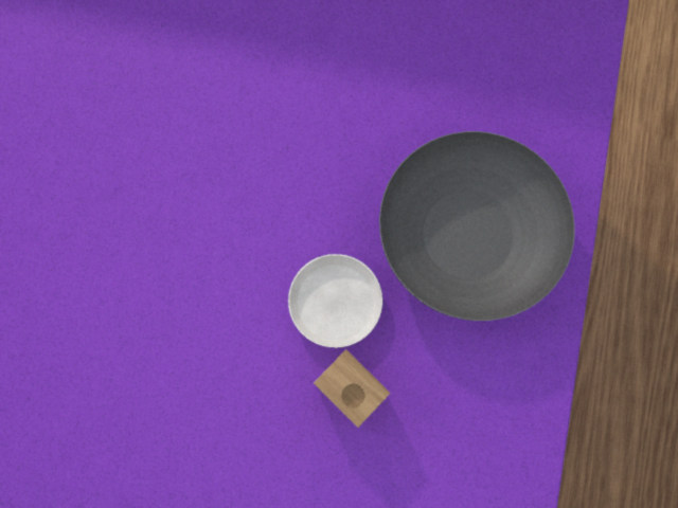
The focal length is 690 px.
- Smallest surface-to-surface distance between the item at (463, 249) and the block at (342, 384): 9 cm
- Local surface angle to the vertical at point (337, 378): 90 degrees
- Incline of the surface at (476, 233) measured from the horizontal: 0 degrees
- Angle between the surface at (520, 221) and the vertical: 64 degrees
